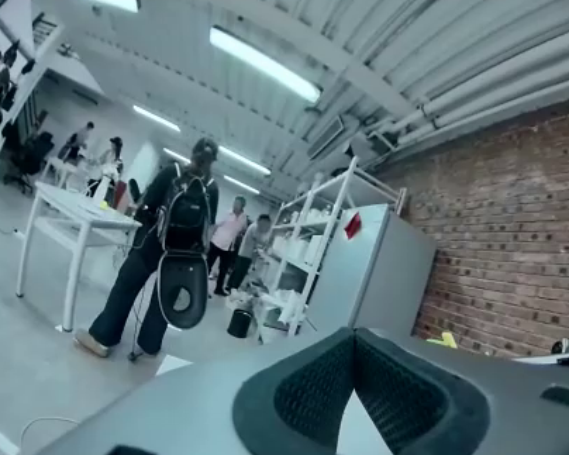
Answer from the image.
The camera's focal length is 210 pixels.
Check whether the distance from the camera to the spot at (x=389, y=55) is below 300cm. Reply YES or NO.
YES
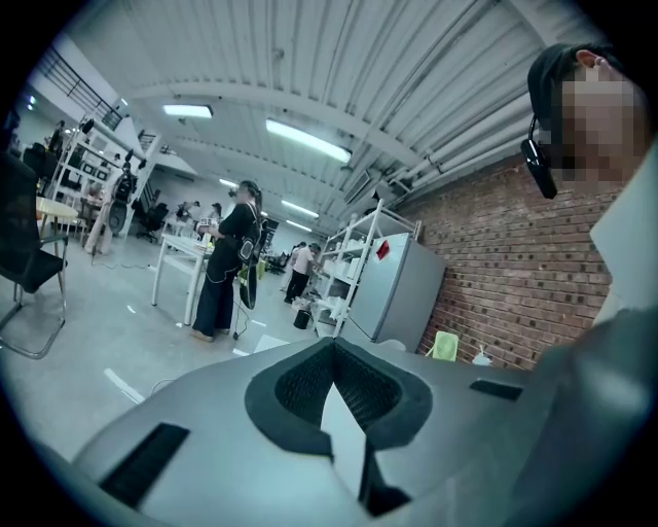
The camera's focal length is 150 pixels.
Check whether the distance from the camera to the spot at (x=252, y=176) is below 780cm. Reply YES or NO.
YES
